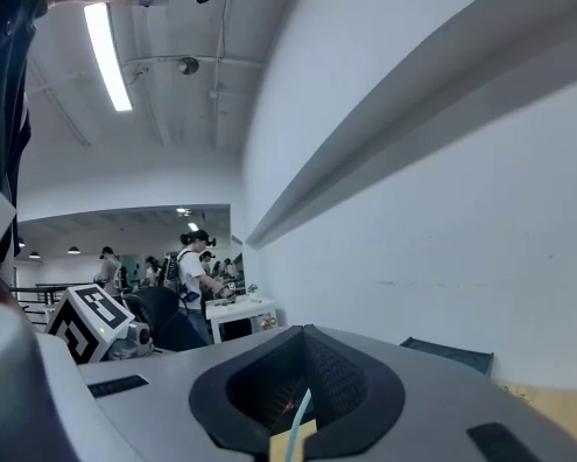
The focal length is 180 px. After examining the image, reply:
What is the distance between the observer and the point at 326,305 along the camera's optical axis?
0.86 metres

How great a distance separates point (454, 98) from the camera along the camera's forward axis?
26.9cm

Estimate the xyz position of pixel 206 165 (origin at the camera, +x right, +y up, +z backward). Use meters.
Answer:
(-1.240, 0.985, -2.504)

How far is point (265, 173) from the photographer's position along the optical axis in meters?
1.27

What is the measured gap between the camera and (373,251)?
57.2cm

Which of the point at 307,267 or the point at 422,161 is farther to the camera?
the point at 307,267

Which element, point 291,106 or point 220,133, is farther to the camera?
point 220,133

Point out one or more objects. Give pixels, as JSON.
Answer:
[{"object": "straw", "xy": [293, 434]}]

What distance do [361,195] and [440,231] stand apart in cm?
32.0

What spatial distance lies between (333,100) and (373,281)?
63.3 cm

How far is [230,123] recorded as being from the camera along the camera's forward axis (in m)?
2.16

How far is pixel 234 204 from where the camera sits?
2.51 metres

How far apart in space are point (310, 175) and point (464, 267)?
68.2cm

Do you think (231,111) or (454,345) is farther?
(231,111)

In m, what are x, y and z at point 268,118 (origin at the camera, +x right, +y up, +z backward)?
(-0.163, 0.835, -1.199)

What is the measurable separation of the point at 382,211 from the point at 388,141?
0.24 metres

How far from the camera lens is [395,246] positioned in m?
0.48

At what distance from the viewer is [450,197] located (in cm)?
32.2
